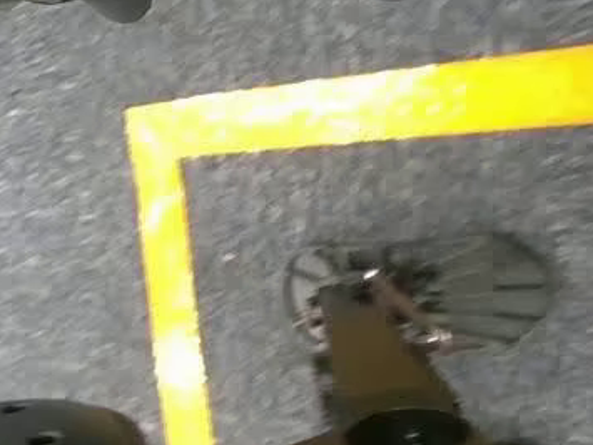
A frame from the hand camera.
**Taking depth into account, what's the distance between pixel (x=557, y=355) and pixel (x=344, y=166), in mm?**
246

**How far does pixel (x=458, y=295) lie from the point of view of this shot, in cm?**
63.8

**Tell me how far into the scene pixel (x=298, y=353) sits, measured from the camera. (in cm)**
75.4

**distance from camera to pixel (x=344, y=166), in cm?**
68.7

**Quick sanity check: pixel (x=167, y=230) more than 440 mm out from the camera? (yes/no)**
Yes.

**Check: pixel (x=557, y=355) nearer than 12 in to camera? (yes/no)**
No.

